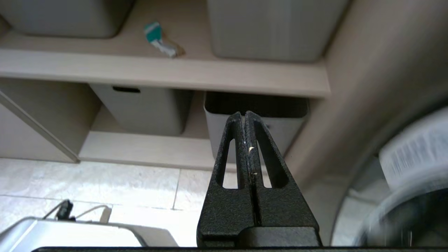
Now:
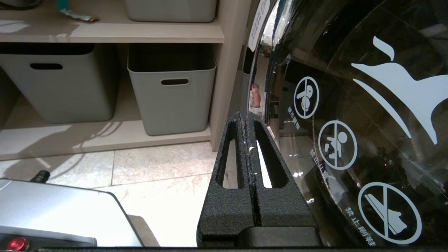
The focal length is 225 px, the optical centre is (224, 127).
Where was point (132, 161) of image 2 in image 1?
[195, 184]
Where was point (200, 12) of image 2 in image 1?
[303, 54]
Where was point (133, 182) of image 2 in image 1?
[194, 210]
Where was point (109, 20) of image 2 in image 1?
[192, 55]
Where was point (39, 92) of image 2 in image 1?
[120, 108]
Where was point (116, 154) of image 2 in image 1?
[181, 174]
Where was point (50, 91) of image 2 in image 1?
[129, 108]
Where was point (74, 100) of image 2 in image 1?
[149, 117]
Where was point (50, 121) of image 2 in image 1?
[128, 129]
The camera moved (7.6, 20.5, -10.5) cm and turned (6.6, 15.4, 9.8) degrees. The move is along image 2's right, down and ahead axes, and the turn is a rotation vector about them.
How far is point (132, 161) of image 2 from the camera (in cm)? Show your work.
Same point in image 1: (195, 184)
Lens distortion: small
With the camera's turn undone = (195, 184) rotated by (-6.6, -15.4, -9.8) degrees = (141, 228)
Disparity in y = 228 - 161 = 67 px
Pixels from centre = 228 - 127 = 101 px
Depth = (focal length · move down - pixels from centre · move ahead) / disparity = (225 · 20.5 - 101 · (-10.5)) / 67 = (4612.5 - (-1060.5)) / 67 = 5673 / 67 = 84.7 cm
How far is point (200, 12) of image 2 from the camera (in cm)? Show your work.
Same point in image 1: (303, 54)
Lens distortion: small
With the camera's turn undone = (303, 54) rotated by (-6.6, -15.4, -9.8) degrees = (228, 78)
Disparity in y = 78 - 12 = 66 px
Pixels from centre = 78 - 127 = -49 px
Depth = (focal length · move down - pixels from centre · move ahead) / disparity = (225 · 20.5 - (-49) · (-10.5)) / 66 = (4612.5 - 514.5) / 66 = 4098 / 66 = 62.1 cm
